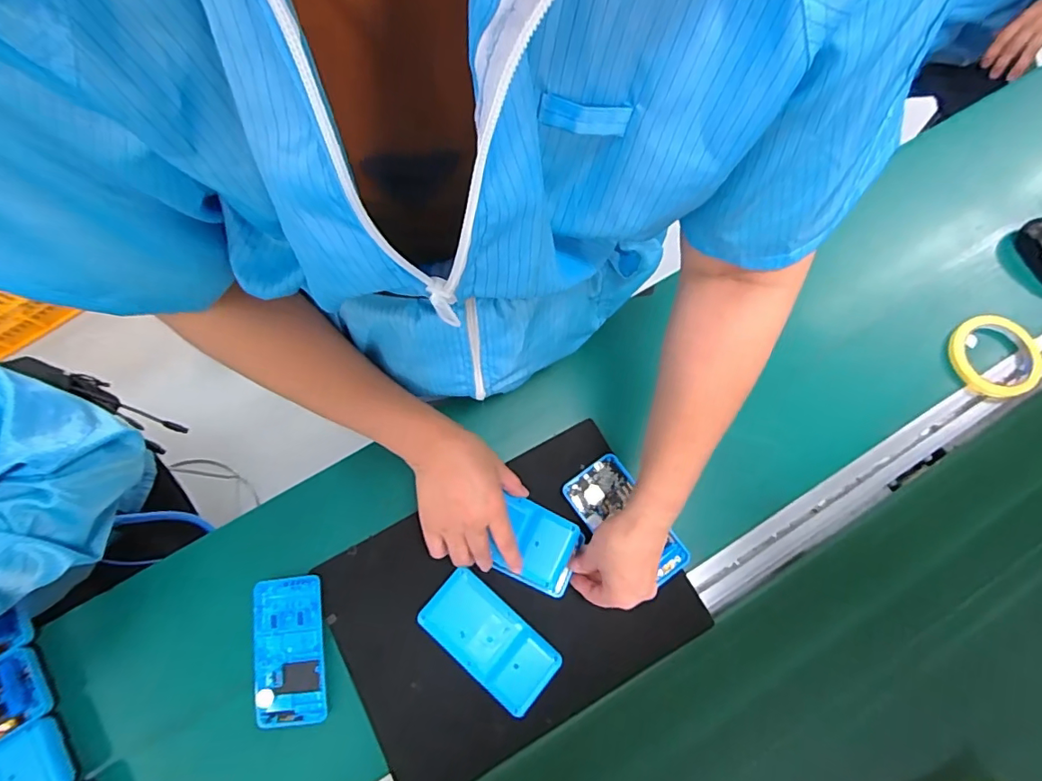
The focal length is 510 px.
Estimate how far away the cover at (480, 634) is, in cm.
51.7
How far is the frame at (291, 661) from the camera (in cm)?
51.6
